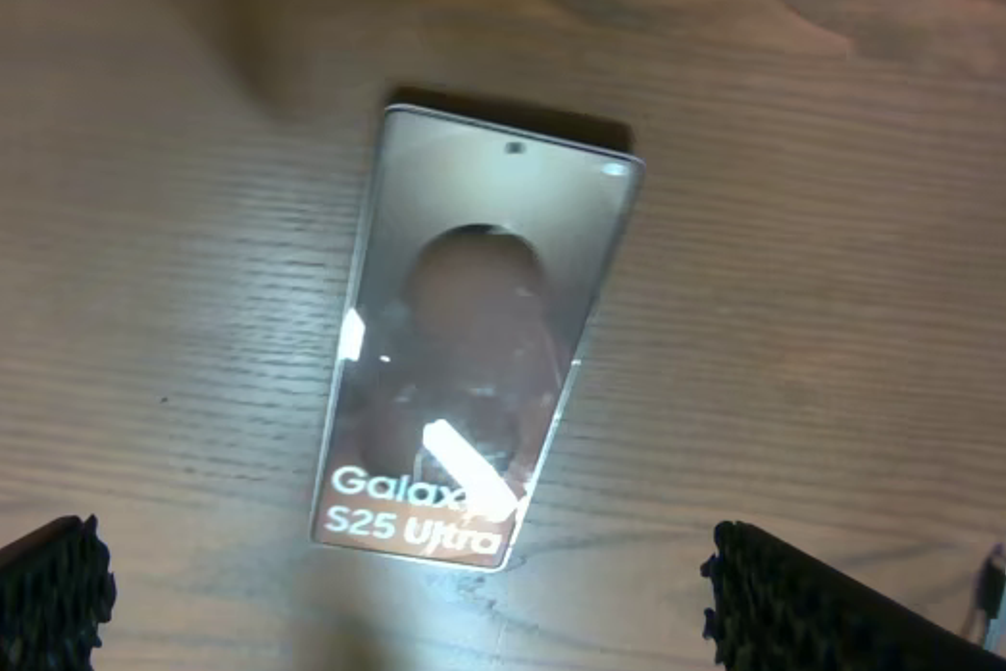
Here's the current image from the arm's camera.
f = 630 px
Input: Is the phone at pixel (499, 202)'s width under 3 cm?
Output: No
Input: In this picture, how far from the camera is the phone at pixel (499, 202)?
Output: Somewhere near 18.8 cm.
